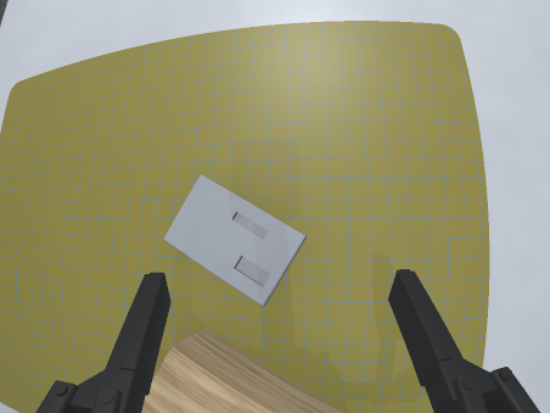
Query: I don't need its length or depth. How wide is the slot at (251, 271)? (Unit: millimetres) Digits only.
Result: 7
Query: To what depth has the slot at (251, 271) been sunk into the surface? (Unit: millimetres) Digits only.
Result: 5
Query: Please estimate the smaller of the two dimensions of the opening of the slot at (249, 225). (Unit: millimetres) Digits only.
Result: 5
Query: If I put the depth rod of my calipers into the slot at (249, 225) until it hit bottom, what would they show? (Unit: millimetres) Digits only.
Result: 3
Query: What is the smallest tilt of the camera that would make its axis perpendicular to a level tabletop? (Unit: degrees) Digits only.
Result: 12
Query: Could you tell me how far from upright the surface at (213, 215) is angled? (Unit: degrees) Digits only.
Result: 90
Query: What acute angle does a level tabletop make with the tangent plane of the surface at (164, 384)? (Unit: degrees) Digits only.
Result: 0
